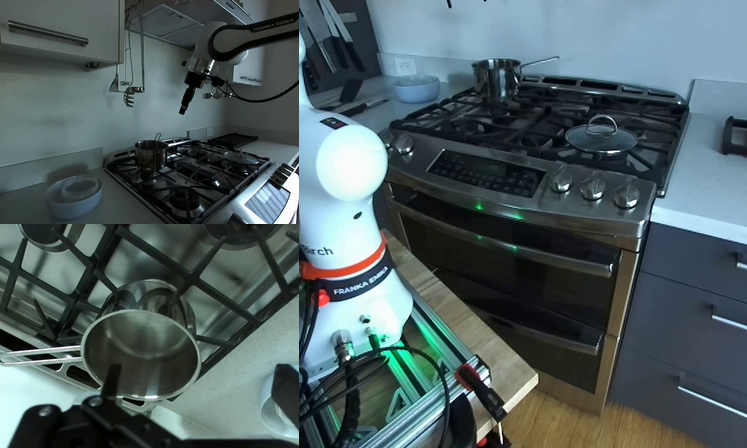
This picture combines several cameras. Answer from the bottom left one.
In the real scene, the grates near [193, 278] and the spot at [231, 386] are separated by 28.2 centimetres, point to point.
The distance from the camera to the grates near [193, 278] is 41.6 centimetres.
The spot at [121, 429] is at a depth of 8.9 centimetres.
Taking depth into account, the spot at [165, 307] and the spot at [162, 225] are 13.2 centimetres apart.
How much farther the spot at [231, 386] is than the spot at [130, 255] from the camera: 14.4 centimetres.
